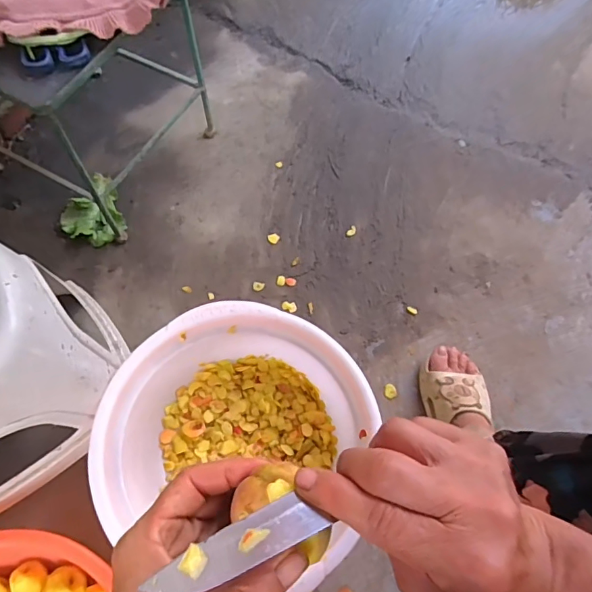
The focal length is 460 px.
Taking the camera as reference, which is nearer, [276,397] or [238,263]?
[276,397]

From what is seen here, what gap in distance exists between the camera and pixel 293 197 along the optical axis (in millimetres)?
894

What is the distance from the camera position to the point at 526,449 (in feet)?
1.742

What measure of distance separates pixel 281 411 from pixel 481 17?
1.007 meters

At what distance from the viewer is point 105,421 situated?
1.901 feet

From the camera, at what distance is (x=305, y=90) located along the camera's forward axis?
98.8 cm

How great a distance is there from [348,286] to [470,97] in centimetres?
53.3

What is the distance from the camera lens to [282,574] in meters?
0.216

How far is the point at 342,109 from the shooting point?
980 mm

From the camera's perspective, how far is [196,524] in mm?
261

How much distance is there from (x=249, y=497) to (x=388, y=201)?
2.480 ft

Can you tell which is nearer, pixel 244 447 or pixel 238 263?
pixel 244 447

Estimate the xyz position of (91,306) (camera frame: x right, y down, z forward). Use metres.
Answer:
(-0.309, 0.017, 0.694)

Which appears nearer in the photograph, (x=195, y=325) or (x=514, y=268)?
(x=195, y=325)

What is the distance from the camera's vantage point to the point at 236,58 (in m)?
1.011

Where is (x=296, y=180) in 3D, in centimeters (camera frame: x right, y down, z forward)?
(0.0, -22.4, 91.0)

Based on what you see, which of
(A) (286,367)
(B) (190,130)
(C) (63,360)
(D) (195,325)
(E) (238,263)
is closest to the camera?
(C) (63,360)

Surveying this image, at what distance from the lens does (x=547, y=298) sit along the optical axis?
0.849m

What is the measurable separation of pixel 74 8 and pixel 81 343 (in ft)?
1.325

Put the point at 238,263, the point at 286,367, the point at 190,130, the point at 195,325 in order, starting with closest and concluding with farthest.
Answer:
the point at 195,325 < the point at 286,367 < the point at 238,263 < the point at 190,130

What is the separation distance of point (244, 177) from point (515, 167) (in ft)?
1.796

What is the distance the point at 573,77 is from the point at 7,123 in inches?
46.15

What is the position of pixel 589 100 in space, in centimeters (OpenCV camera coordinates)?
(62.9, -41.7, 101.7)
